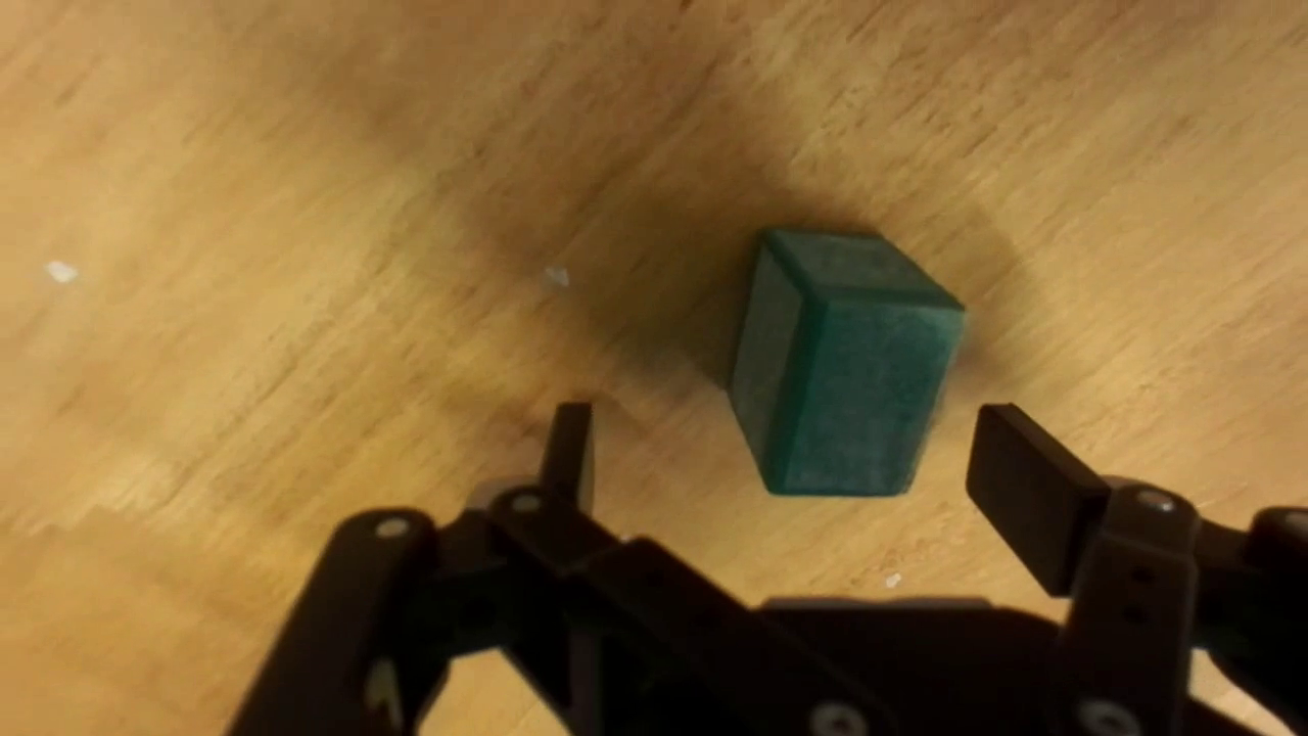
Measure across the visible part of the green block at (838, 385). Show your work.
True size ≈ 5.3 cm
Endpoints: (813, 496), (873, 236)
Apparent size = √((873 - 813)² + (496 - 236)²) = 267 px
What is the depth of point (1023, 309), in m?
0.169
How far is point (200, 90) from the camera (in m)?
0.125
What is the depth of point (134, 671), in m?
0.186
